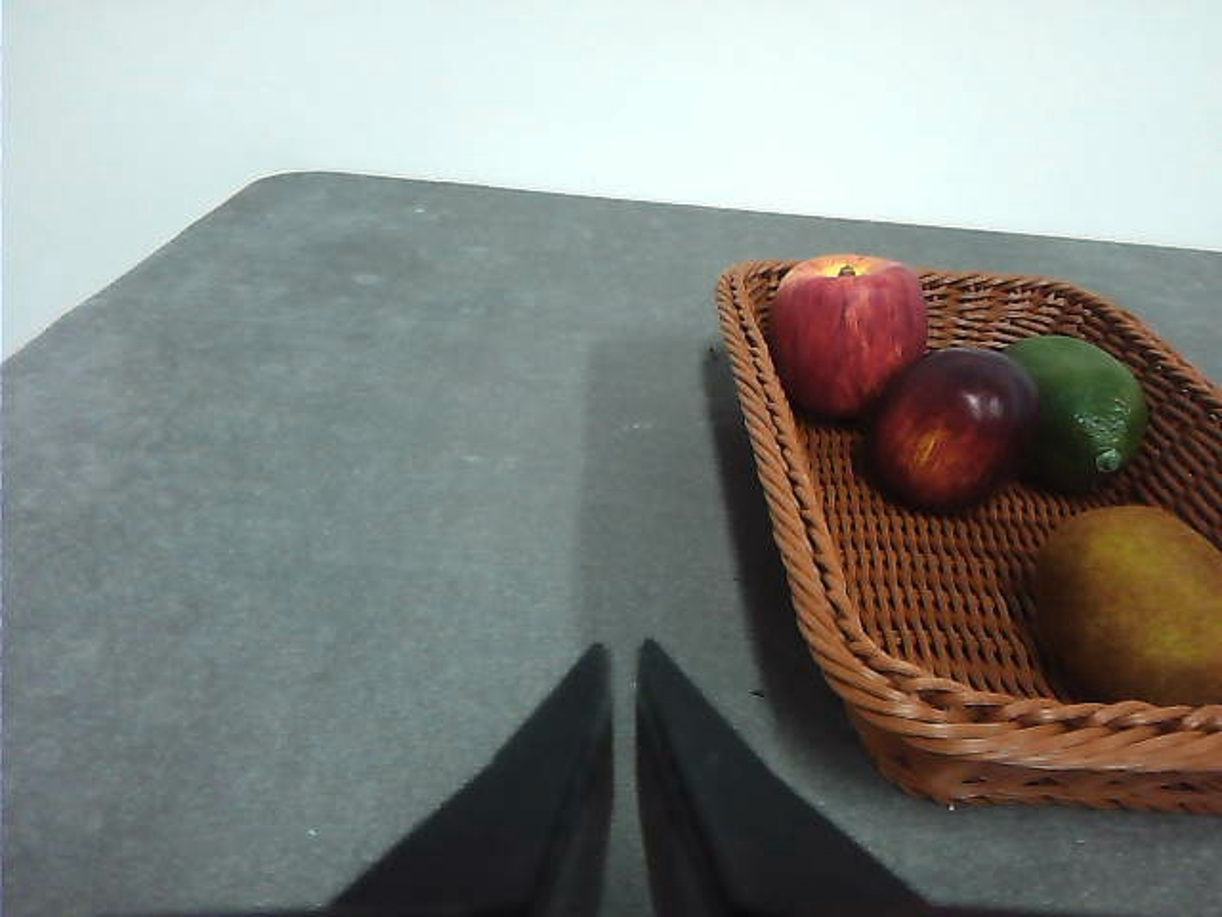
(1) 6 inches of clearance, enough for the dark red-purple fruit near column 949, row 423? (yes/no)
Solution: yes
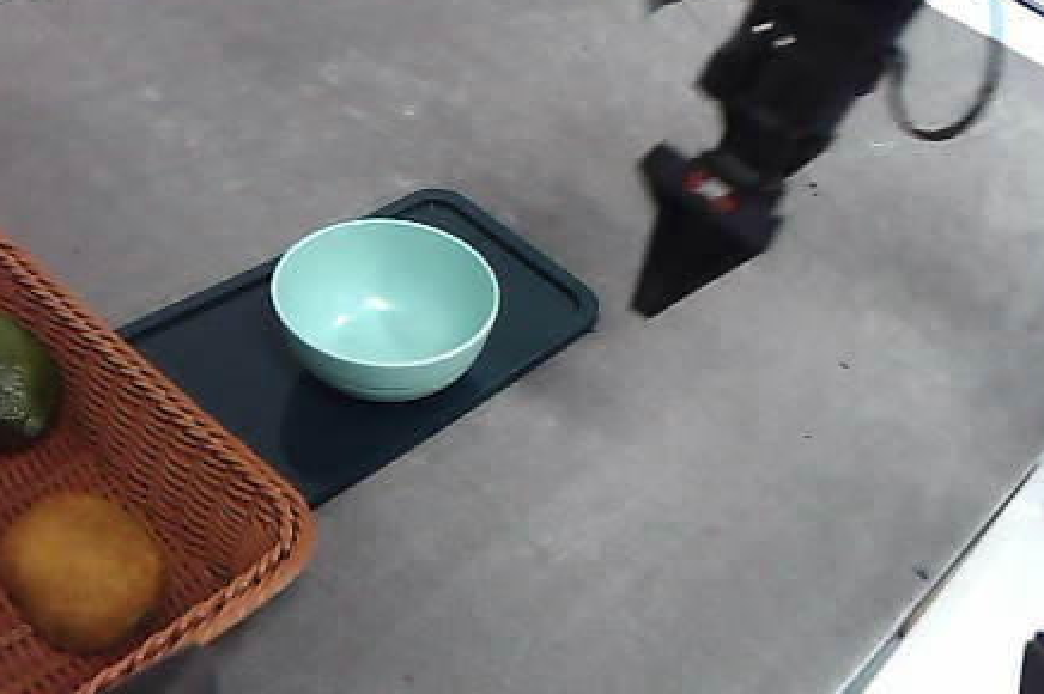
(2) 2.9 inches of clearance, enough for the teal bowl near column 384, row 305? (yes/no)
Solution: no
